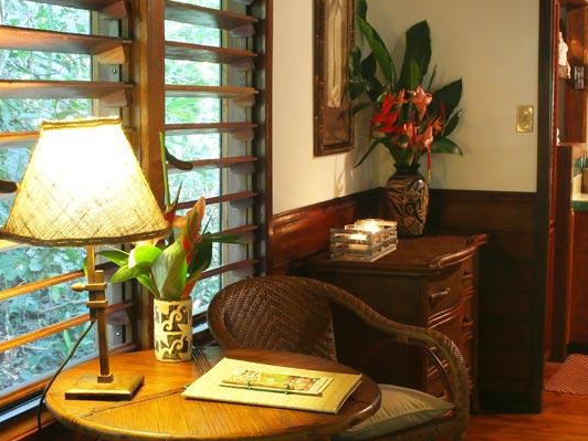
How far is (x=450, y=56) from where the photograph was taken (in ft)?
15.0

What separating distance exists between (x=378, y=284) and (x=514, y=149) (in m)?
1.17

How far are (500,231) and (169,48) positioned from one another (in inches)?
88.6

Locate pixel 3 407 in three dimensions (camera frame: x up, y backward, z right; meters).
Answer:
(-0.39, -2.23, -0.61)

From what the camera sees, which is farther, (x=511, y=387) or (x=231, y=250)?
(x=511, y=387)

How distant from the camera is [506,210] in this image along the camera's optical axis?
4.55 meters

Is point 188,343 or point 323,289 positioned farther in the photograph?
point 323,289

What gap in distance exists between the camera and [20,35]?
2141mm

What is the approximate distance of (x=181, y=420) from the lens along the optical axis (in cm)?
200

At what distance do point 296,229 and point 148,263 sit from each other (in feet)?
4.36

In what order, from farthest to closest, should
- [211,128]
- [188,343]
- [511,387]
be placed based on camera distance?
[511,387] → [211,128] → [188,343]

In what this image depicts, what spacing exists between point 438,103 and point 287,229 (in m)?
1.27

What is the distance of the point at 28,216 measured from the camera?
1992mm

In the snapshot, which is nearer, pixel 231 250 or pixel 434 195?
pixel 231 250

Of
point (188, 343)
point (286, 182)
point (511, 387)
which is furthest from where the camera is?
point (511, 387)

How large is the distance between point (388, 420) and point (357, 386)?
0.58 meters

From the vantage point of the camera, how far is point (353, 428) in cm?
274

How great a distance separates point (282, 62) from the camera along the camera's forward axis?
351cm

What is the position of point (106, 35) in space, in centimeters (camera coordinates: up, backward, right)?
(44, -251, -44)

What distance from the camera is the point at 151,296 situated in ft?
8.71

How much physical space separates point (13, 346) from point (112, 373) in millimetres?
245

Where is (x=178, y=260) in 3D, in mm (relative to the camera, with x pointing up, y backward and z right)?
(-88, -2349, -254)

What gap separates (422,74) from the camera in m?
4.47
